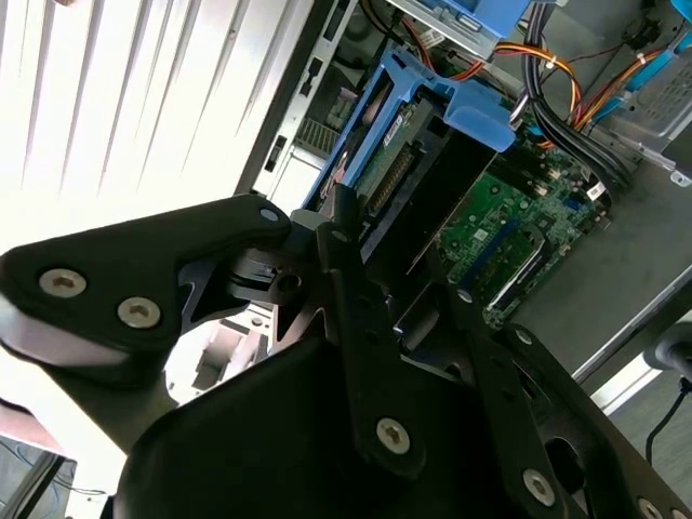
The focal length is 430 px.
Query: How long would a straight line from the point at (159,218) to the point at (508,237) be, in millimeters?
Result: 428 millimeters
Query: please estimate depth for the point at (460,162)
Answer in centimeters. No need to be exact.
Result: 12 centimeters
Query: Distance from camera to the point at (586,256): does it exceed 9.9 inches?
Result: Yes
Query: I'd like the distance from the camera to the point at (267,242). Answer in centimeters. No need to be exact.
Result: 10 centimeters
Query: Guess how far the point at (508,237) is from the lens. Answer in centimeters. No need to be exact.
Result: 46 centimeters
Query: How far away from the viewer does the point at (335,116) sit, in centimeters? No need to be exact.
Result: 29 centimeters
